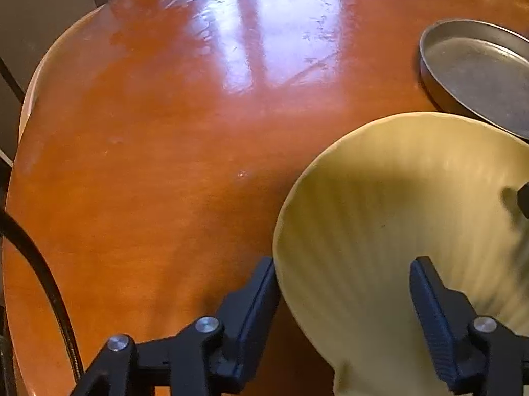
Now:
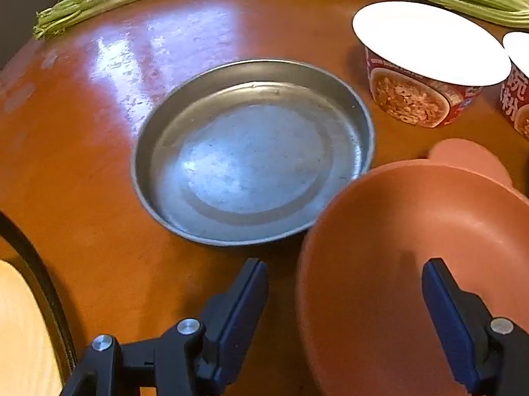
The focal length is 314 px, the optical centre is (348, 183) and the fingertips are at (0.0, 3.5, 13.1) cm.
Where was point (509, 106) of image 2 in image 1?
out of view
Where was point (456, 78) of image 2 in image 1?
out of view
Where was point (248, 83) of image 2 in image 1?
[477, 38]
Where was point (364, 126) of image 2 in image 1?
out of view
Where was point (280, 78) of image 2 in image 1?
[505, 44]
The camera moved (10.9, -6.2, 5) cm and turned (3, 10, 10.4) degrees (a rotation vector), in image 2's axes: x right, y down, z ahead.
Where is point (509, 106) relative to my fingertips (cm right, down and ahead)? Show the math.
Match in image 1: out of view, so can't triangulate
Depth: about 21.4 cm
Right of the camera: about 12.4 cm
Down from the camera: about -5.9 cm
From the fingertips = (right, down, depth) - fingertips = (12.4, -5.9, 21.4) - (0.0, 3.5, 13.1) = (12.4, -9.4, 8.3) cm
Is that point where the fingertips would close? no
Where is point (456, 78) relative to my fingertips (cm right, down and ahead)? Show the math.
Match in image 1: out of view, so can't triangulate
Depth: about 16.0 cm
Right of the camera: about 6.0 cm
Down from the camera: about -5.8 cm
From the fingertips = (right, down, depth) - fingertips = (6.0, -5.8, 16.0) - (0.0, 3.5, 13.1) = (6.0, -9.3, 2.9) cm
Is that point where the fingertips would close? no
